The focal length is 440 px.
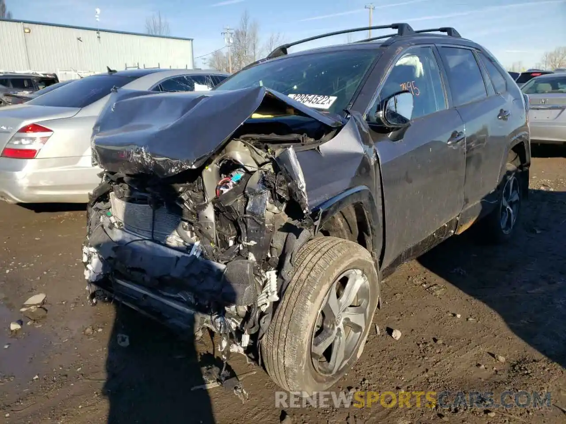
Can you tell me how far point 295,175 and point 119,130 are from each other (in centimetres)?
114

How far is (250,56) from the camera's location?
42.9 meters

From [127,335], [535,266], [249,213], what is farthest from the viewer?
[535,266]

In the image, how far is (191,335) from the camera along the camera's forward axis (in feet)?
7.68

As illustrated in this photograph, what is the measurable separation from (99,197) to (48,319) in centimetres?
112

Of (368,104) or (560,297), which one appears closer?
(368,104)

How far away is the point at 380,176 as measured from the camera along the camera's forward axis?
268 centimetres

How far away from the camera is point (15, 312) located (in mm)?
3438

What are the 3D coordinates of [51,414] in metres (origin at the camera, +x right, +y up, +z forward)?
(-1.27, -1.11, 2.40)

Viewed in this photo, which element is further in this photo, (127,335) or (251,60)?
(251,60)

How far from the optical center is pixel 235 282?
214cm

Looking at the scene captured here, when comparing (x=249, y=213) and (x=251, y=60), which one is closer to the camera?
(x=249, y=213)

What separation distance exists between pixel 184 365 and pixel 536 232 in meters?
4.28

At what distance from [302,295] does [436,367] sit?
3.78ft

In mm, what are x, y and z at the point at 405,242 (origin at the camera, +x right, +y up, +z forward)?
(848, -210, 3039)

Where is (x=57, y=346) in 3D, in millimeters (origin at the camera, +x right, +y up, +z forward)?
(-1554, -926, 3023)

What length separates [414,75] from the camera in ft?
10.5

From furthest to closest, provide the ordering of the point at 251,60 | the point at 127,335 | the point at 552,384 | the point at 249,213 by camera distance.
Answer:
the point at 251,60 > the point at 127,335 > the point at 552,384 > the point at 249,213

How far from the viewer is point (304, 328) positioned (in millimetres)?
2219

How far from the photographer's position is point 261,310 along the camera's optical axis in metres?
2.23

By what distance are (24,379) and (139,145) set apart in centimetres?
166

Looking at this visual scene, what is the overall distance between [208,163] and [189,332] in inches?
35.8

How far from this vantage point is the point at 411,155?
2.91 metres
